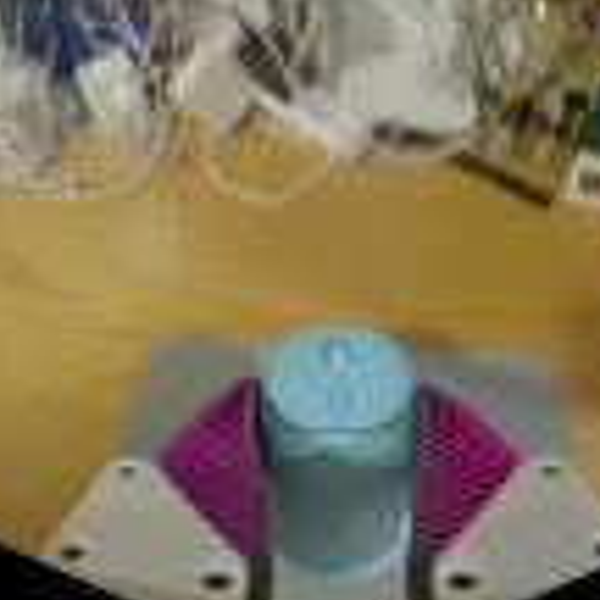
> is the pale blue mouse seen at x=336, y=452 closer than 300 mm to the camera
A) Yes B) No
A
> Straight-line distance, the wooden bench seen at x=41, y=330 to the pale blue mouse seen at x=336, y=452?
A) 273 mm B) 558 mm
A
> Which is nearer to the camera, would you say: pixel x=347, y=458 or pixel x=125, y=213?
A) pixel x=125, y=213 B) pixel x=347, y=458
B
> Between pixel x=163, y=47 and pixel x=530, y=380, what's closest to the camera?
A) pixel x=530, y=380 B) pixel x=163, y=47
A
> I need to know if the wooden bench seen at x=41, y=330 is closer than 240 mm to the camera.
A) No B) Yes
A
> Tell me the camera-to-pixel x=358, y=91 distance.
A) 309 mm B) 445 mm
B
